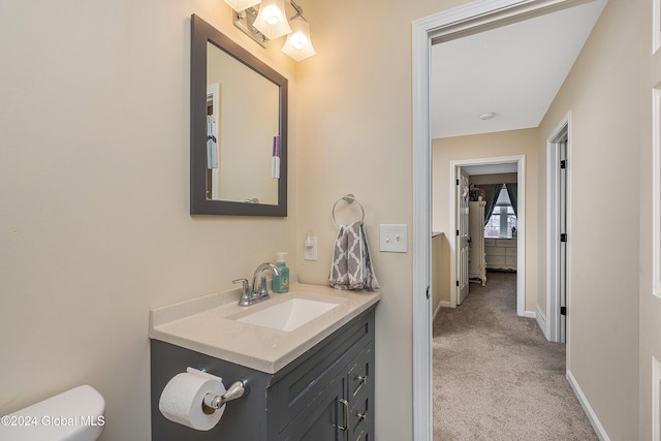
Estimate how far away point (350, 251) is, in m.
1.361
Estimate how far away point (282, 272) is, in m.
1.387
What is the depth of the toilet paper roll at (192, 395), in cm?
70.5
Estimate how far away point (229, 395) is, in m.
0.715
